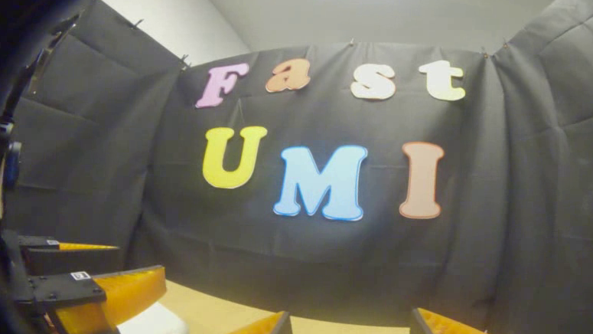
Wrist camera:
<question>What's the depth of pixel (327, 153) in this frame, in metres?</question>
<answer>~0.675 meters</answer>
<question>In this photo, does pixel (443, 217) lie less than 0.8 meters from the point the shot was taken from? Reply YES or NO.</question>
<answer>YES</answer>
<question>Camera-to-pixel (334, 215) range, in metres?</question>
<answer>~0.622 meters</answer>
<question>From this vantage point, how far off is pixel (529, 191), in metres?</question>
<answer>~0.437 meters</answer>
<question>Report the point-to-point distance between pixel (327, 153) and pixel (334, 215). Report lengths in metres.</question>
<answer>~0.194 meters</answer>
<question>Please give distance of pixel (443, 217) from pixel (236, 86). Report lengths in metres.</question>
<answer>~0.809 meters</answer>
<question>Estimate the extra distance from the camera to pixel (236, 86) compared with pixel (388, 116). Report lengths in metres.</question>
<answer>~0.147 meters</answer>
